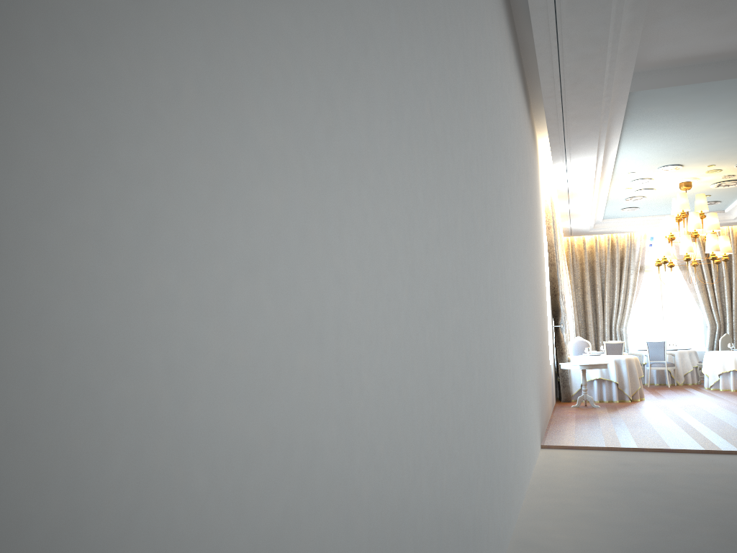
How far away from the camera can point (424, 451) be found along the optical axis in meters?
2.00

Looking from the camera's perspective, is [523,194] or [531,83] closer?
[523,194]

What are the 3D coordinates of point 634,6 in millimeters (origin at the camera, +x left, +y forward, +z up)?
(-2461, 5907, 2501)

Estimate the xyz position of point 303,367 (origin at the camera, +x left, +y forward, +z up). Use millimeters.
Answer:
(118, 1151, -164)

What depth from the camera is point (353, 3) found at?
5.03 feet

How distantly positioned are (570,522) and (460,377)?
2.39 metres

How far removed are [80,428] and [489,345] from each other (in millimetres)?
3072

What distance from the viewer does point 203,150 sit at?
872mm

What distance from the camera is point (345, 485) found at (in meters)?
1.32

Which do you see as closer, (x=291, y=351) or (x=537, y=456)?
(x=291, y=351)

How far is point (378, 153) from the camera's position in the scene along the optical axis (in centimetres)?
167

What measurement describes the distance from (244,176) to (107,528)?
53 cm

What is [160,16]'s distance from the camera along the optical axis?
2.61ft

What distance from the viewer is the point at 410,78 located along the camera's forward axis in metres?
2.07

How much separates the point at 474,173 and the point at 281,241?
2.42 m

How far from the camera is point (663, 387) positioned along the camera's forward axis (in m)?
15.1

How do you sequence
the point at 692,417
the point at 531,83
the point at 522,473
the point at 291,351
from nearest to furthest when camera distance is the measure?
the point at 291,351
the point at 522,473
the point at 531,83
the point at 692,417

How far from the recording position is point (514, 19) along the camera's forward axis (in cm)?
669

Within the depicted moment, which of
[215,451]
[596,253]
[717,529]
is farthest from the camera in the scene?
[596,253]

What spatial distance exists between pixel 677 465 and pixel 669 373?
406 inches

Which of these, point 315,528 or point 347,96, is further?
point 347,96

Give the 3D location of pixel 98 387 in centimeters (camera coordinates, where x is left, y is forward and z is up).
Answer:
(28, 66, -11)

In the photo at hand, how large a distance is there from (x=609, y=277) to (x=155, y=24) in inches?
723
